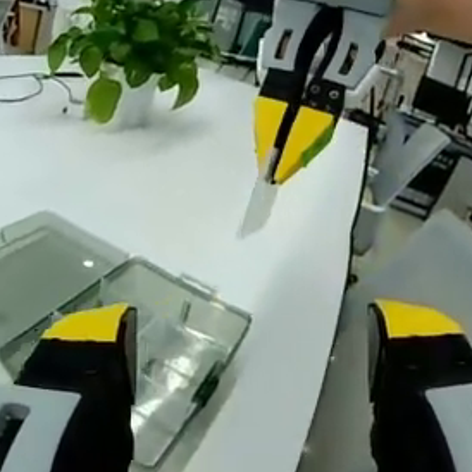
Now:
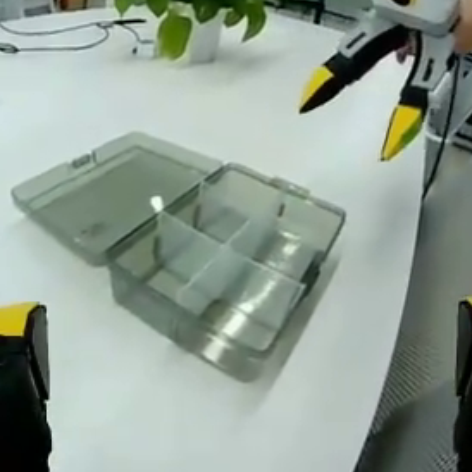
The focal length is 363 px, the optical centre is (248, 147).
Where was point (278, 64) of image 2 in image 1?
[209, 132]
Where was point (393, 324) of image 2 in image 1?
[302, 429]
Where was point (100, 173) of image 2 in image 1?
[8, 252]
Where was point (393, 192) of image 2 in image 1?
[314, 281]
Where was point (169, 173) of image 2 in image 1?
[75, 260]
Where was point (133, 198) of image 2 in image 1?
[35, 288]
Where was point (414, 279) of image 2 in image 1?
[329, 377]
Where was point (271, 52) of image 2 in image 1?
[205, 118]
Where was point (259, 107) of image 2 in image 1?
[182, 183]
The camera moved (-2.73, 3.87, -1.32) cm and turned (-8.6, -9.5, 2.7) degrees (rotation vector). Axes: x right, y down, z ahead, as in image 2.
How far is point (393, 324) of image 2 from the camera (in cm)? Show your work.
Same point in image 1: (302, 429)
Lens distortion: too large to triangulate
Depth ≈ 24.7 cm
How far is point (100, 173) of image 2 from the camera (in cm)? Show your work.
Same point in image 1: (8, 252)
Lens distortion: too large to triangulate
Depth ≈ 31.6 cm
